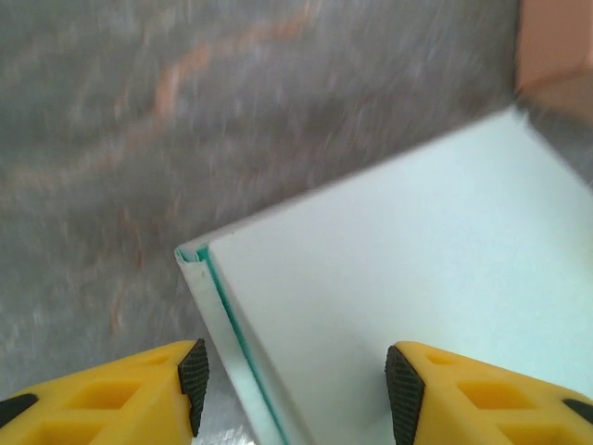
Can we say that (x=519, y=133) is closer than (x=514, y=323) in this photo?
No

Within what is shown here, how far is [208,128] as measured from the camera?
14.4 centimetres

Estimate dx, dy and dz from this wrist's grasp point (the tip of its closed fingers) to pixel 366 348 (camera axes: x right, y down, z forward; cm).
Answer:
(2.0, 0.1, 0.9)

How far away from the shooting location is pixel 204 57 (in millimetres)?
144

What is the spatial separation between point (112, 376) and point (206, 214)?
0.081 meters

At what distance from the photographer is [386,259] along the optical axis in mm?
115

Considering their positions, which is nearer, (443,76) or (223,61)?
(223,61)

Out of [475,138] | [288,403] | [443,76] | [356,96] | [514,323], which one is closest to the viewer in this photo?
[288,403]

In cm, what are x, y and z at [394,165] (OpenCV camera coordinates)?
(3.6, -2.1, 13.0)

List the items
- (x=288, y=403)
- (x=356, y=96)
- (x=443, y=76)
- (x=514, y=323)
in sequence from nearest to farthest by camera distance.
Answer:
(x=288, y=403)
(x=514, y=323)
(x=356, y=96)
(x=443, y=76)

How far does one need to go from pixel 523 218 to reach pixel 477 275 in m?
0.033

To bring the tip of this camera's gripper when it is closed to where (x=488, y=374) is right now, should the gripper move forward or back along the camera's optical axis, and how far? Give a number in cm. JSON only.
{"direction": "back", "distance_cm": 2.3}

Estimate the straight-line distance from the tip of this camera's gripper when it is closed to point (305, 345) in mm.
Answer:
7

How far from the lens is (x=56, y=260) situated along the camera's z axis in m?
0.123

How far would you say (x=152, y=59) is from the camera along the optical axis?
136 mm

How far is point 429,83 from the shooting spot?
0.192m

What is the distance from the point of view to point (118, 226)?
0.429 feet

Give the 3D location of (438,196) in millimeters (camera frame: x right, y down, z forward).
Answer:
(52, -10, 128)

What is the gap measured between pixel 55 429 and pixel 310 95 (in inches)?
5.76

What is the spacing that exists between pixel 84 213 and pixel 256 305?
72mm

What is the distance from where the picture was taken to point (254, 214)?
15.2 cm

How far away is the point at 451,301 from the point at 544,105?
7.34 inches

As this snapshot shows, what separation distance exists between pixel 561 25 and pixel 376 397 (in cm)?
22.1

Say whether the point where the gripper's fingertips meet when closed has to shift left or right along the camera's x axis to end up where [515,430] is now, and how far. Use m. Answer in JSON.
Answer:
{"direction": "right", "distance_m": 0.034}

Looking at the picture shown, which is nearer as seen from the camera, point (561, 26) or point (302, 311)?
point (302, 311)

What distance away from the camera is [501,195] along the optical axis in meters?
0.134

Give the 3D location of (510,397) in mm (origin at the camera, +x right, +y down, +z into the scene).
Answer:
(40, 32, 67)
